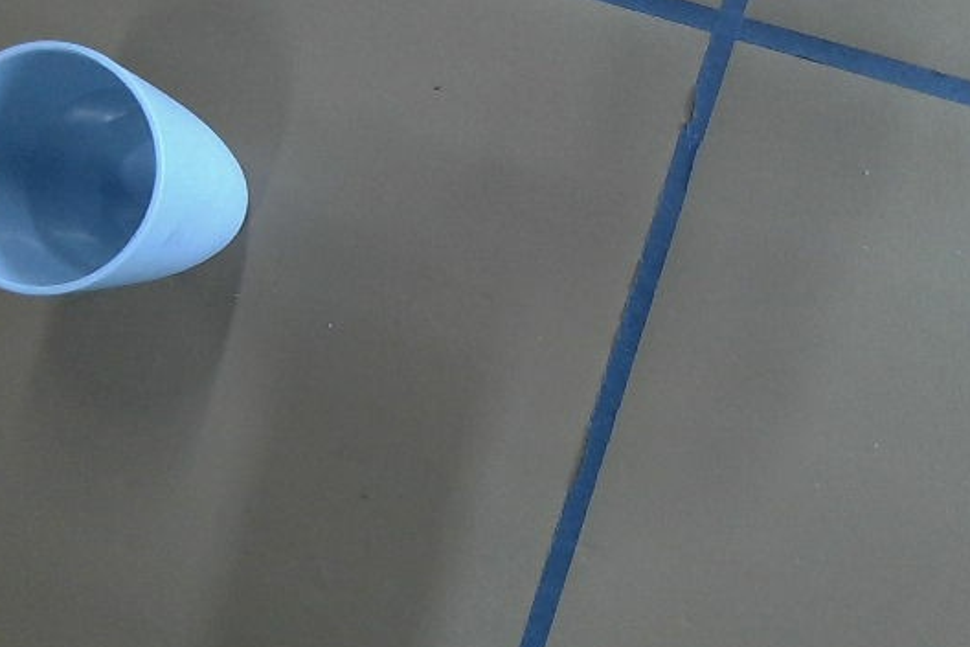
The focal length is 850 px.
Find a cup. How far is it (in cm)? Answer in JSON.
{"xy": [74, 181], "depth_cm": 33.8}
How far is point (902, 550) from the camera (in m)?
0.347
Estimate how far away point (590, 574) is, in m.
0.355
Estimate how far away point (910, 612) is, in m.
0.346
